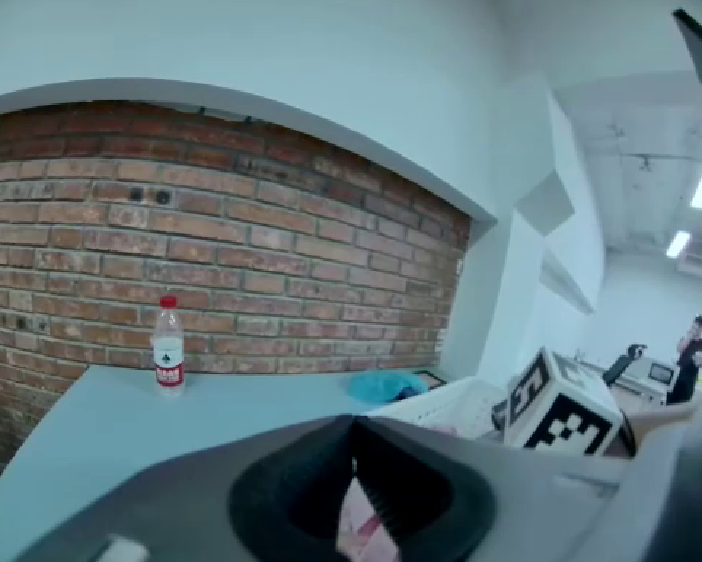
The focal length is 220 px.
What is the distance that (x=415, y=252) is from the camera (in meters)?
0.783

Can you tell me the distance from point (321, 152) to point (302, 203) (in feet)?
0.527

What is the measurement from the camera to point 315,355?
0.647 meters

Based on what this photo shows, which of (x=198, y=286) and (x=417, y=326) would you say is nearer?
(x=198, y=286)

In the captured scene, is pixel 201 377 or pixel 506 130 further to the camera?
pixel 506 130

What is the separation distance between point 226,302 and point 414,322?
0.654 metres

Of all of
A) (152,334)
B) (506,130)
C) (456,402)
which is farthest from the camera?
(506,130)

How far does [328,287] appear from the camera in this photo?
2.111ft

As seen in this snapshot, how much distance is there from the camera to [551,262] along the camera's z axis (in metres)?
1.261

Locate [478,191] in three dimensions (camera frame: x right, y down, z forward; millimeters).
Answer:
(452, -330, 710)

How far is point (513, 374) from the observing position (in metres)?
0.949

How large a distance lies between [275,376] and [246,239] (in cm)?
39.1

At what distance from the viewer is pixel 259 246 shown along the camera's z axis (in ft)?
1.779

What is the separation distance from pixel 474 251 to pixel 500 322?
1.050 feet

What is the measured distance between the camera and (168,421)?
304 mm

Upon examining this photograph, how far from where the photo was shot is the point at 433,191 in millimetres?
717

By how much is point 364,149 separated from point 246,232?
1.229ft

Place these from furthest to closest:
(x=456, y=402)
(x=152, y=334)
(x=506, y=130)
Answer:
(x=506, y=130) → (x=152, y=334) → (x=456, y=402)

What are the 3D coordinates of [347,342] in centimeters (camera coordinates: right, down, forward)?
(-1.2, 20.2, 69.5)

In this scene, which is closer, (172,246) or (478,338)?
(172,246)

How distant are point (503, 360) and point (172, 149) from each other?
1396 millimetres

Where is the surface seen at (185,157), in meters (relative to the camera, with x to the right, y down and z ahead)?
(-0.393, -0.309, 0.429)

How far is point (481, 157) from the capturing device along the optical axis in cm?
70.3
